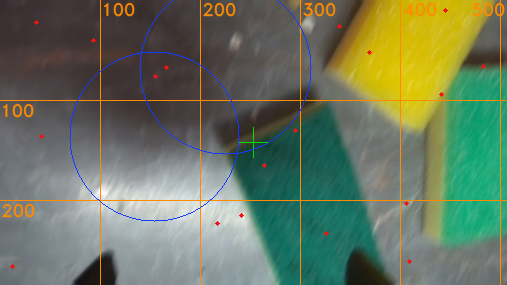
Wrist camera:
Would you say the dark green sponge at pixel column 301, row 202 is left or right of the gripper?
right

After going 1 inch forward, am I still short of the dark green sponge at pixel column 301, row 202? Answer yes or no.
yes

